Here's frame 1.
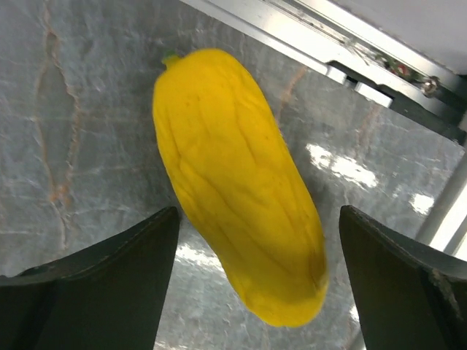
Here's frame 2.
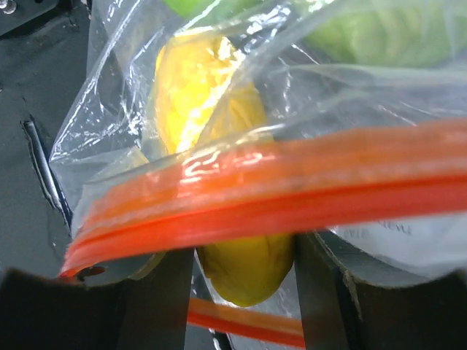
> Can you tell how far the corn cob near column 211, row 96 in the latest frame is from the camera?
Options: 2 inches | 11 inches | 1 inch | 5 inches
5 inches
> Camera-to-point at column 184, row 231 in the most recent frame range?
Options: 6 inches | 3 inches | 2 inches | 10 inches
3 inches
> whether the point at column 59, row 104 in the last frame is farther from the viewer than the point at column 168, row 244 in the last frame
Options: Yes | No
Yes
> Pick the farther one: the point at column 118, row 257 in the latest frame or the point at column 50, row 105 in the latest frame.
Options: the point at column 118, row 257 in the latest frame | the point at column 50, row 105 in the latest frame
the point at column 50, row 105 in the latest frame
